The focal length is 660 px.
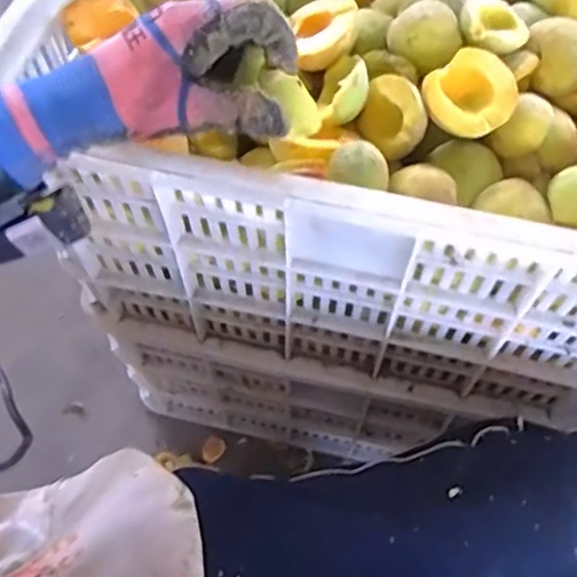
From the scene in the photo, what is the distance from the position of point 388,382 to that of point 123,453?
0.27 metres

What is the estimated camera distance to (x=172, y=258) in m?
0.51

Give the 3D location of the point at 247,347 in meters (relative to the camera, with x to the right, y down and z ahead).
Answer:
(-0.037, 0.054, 0.638)

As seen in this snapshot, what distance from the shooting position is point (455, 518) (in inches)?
16.93

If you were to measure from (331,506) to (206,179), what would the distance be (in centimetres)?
23.2

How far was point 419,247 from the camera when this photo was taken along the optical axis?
42.1 centimetres

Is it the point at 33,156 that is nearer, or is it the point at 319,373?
the point at 33,156

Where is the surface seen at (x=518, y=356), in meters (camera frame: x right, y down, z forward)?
(0.187, 0.054, 0.527)

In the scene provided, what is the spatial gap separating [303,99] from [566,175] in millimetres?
186

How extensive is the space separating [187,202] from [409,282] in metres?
0.17

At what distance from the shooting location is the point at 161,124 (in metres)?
0.34

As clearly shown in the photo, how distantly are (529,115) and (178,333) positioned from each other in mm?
383

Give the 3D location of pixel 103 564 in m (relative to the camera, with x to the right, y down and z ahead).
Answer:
(-0.108, 0.163, 0.413)

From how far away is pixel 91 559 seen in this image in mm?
411

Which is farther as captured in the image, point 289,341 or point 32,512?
point 289,341

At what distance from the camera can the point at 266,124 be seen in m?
0.34

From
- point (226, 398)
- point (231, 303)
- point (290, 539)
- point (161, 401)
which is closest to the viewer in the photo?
point (290, 539)

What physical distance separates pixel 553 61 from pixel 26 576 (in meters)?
0.47

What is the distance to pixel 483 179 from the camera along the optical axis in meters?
0.43

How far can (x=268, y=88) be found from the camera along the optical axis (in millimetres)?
347

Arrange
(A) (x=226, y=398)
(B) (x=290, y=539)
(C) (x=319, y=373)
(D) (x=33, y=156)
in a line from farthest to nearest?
1. (A) (x=226, y=398)
2. (C) (x=319, y=373)
3. (B) (x=290, y=539)
4. (D) (x=33, y=156)

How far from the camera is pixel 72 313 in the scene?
99.9cm

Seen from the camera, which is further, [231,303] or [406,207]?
[231,303]
